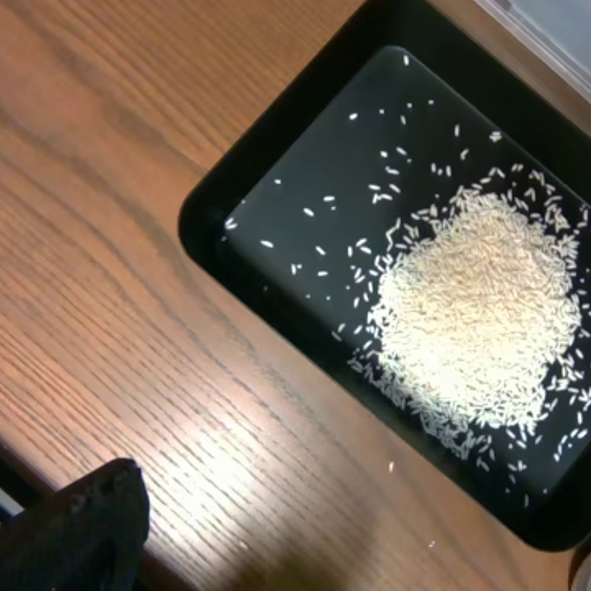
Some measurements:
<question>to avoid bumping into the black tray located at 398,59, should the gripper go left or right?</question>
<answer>Left</answer>
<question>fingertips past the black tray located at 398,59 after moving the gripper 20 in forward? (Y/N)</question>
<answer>Y</answer>
